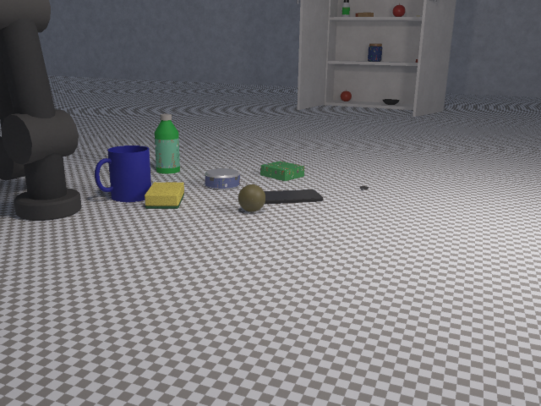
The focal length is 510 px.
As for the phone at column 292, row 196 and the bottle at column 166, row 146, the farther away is the bottle.
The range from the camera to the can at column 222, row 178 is 120.1 centimeters.
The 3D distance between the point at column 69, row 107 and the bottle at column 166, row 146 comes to 163.2 centimeters.
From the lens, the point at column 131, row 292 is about 70.6 centimeters away.
